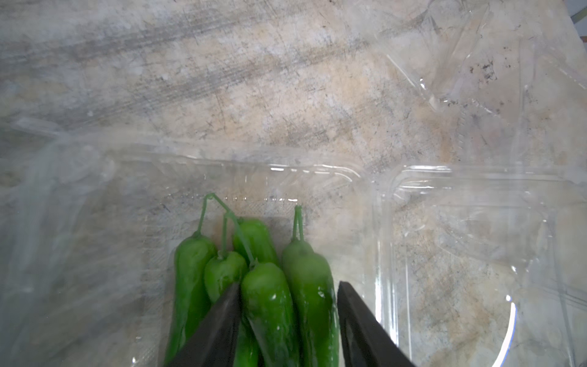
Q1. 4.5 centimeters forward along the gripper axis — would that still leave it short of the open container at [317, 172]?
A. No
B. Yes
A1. B

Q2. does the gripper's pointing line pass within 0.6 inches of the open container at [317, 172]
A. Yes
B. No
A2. B

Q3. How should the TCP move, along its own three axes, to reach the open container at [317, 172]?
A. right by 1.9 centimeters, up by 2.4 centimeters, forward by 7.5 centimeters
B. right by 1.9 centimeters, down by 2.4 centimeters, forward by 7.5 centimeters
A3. A

